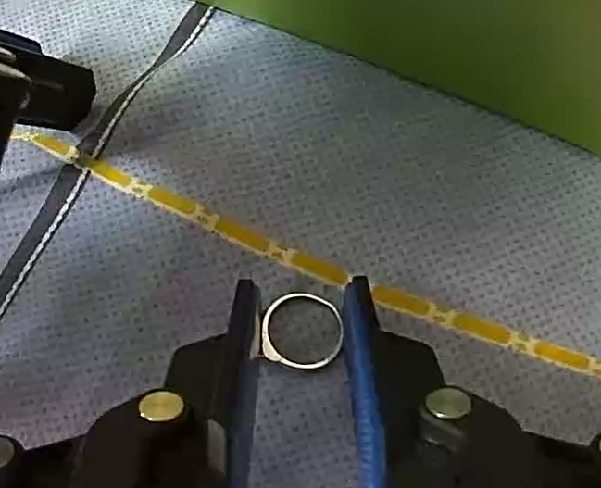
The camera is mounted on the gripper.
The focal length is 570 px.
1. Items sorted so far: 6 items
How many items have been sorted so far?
So far, 6 items have been sorted.
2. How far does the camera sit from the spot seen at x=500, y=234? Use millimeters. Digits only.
136
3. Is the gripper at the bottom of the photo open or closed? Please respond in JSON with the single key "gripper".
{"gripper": "open"}
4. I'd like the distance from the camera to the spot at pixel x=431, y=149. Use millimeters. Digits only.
145
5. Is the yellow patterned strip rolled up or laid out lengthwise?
The yellow patterned strip is laid out lengthwise across the surface.
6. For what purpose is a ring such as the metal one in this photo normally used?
Worn on a finger as jewellery
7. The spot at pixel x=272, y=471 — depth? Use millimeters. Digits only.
119
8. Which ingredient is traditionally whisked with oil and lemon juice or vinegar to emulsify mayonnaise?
Egg yolk
